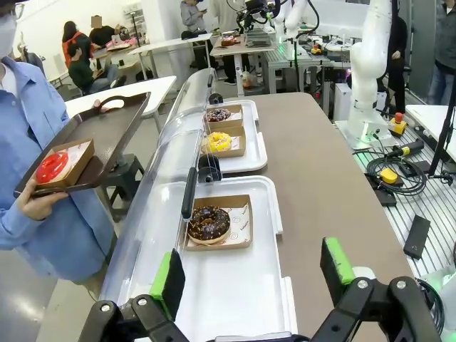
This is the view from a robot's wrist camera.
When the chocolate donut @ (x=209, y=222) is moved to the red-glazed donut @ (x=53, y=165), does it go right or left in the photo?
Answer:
Left.
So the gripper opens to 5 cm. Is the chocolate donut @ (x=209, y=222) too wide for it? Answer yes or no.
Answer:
Yes.
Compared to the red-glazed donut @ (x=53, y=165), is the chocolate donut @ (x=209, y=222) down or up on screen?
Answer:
Down.
